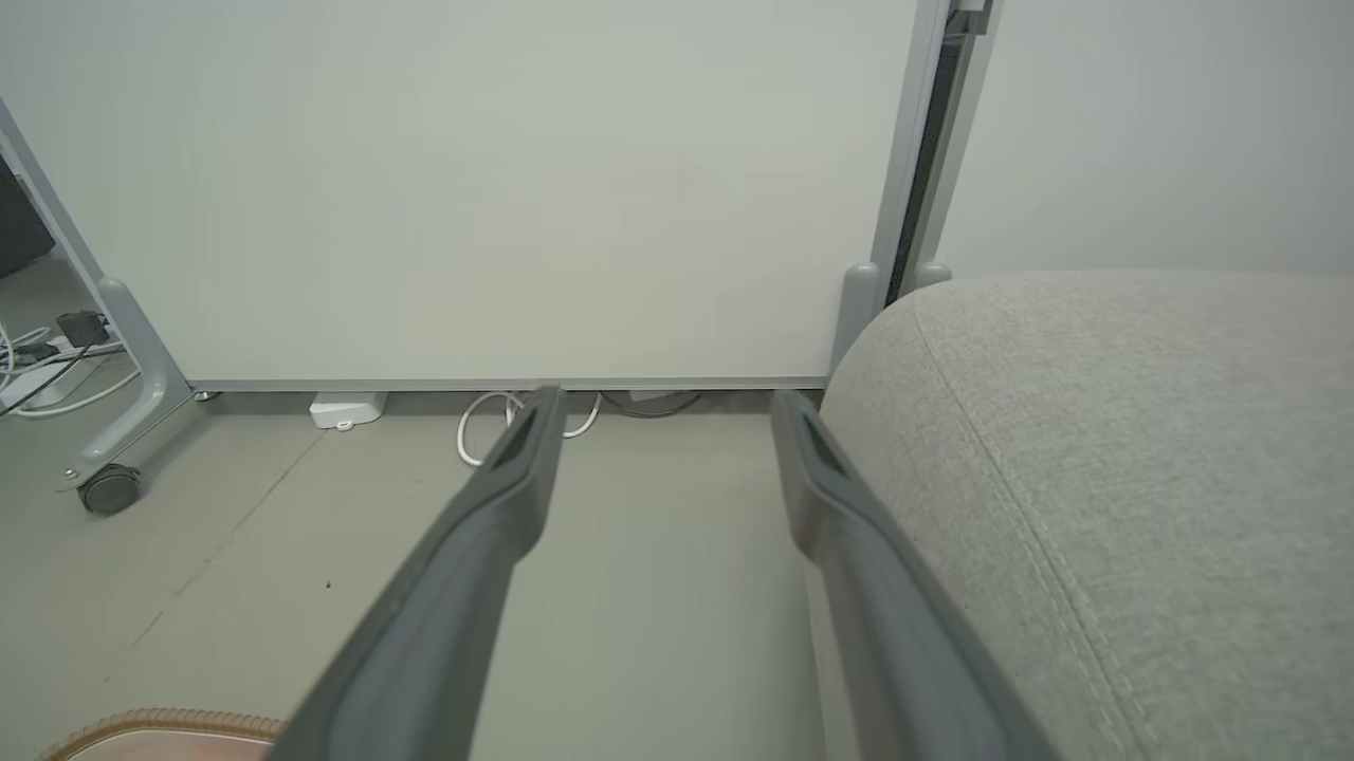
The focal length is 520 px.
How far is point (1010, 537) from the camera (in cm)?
18.3
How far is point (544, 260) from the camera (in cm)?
60.3
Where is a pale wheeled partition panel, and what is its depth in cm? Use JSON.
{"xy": [477, 191], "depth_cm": 55.9}
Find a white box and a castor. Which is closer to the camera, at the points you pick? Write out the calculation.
White box: pixel (348, 408), depth: about 74.9 cm
Castor: pixel (109, 489), depth: about 61.8 cm
Depths: 61.8 < 74.9
Answer: castor
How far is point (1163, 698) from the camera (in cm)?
12.7
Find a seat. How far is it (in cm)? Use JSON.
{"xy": [1141, 445], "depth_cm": 18.5}
